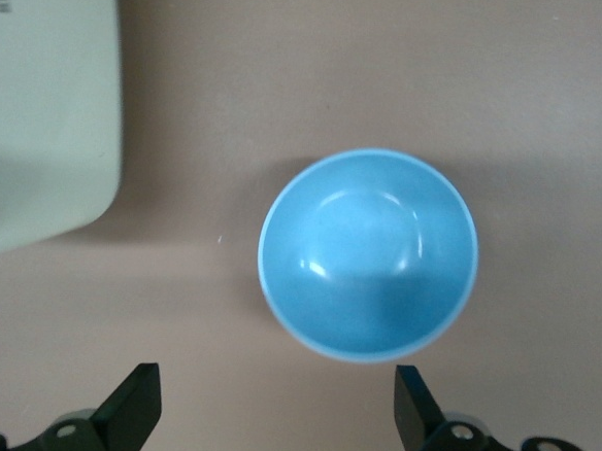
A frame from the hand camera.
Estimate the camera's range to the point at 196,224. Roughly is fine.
~28 cm
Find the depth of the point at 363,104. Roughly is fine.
~26 cm
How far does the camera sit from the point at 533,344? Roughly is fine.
~28 cm
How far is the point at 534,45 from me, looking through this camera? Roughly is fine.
~25 cm
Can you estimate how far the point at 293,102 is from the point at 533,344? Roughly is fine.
~24 cm
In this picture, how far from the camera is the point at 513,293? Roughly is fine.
~27 cm
